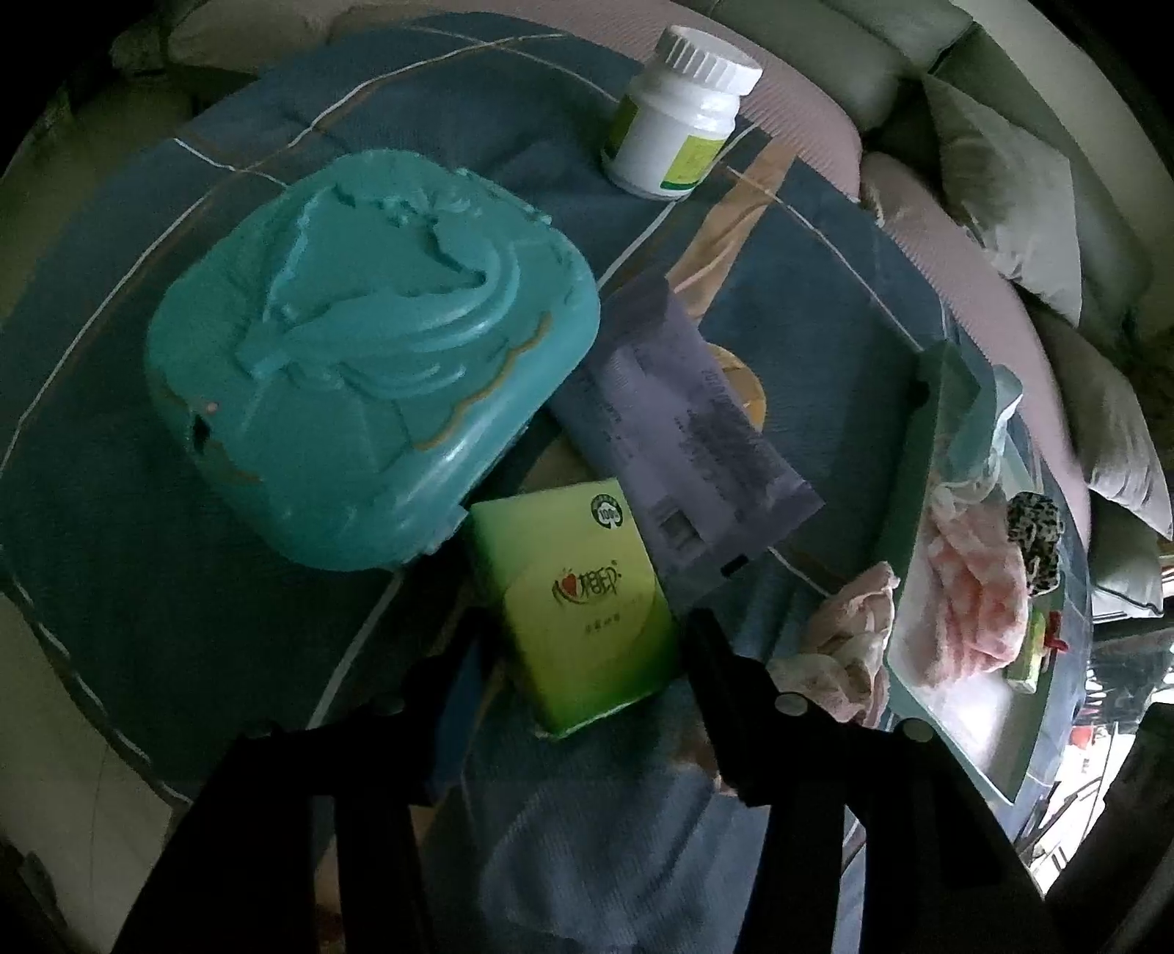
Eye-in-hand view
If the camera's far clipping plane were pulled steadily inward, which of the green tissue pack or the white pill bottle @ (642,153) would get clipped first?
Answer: the white pill bottle
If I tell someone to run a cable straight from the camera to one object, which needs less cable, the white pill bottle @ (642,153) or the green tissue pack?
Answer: the green tissue pack
